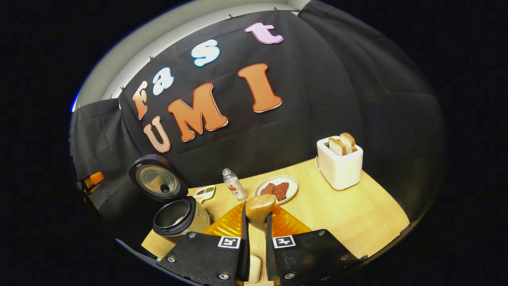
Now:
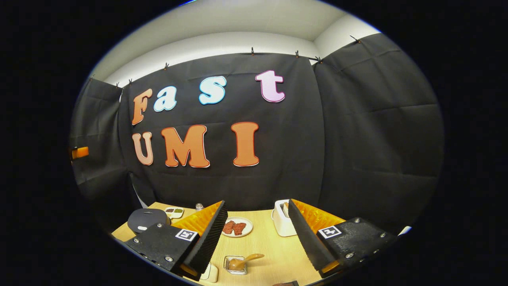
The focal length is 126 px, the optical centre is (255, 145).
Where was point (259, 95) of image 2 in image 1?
[256, 41]
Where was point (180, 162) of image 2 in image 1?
[196, 130]
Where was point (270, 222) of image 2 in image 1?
[317, 173]
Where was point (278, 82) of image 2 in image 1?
[270, 29]
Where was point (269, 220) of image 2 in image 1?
[315, 172]
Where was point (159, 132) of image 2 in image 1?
[166, 110]
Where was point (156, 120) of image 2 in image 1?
[160, 102]
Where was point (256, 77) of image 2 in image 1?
[245, 30]
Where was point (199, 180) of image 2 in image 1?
[222, 144]
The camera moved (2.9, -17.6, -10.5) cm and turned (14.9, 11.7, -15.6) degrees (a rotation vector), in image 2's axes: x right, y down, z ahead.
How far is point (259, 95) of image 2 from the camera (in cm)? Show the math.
In image 1: (256, 41)
Lens distortion: too large to triangulate
Depth by eye ≈ 78.6 cm
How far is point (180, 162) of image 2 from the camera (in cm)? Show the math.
In image 1: (196, 130)
Lens distortion: too large to triangulate
Depth by eye ≈ 78.1 cm
